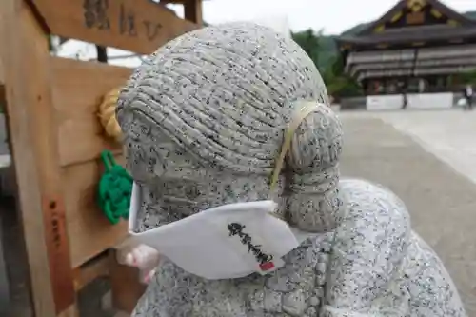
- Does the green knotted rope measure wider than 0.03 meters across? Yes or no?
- Yes
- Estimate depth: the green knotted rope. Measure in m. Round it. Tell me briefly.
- 1.3 meters.
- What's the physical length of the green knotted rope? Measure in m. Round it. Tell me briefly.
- Around 0.1 meters long.
